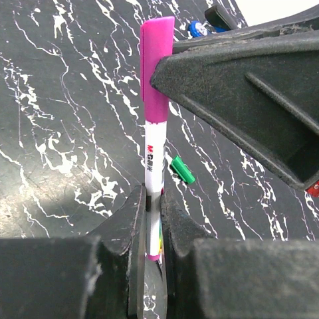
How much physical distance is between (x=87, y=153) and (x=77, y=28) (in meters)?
0.172

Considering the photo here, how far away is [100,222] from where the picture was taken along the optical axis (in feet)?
0.900

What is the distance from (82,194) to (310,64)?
234 mm

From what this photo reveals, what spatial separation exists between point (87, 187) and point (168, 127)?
0.147m

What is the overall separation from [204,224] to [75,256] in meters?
0.337

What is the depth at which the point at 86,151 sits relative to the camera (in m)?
0.290

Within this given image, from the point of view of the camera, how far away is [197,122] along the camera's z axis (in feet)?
1.329

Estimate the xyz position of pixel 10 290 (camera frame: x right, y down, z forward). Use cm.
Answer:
(-1.7, 1.5, 2.9)

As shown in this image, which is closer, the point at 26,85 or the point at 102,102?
the point at 26,85

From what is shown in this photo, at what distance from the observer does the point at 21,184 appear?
244mm

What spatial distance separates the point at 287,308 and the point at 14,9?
371mm

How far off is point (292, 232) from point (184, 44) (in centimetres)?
44.9

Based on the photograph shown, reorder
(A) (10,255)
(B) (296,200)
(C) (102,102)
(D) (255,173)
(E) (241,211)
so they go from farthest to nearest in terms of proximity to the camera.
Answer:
(B) (296,200)
(D) (255,173)
(E) (241,211)
(C) (102,102)
(A) (10,255)

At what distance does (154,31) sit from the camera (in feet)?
0.310

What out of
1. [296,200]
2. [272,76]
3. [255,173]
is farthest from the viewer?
[296,200]

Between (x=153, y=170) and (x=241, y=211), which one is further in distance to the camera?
(x=241, y=211)

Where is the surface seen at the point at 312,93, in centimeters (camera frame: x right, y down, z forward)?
(6.1, -2.6, 10.4)

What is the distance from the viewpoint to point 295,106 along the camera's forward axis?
4.03 inches

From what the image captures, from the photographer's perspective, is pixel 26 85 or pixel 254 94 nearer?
pixel 254 94

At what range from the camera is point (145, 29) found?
95 millimetres

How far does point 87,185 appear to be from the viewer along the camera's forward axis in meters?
0.279

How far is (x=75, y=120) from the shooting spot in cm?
29.4

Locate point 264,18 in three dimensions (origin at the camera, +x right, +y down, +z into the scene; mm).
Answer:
(249, -332, 614)
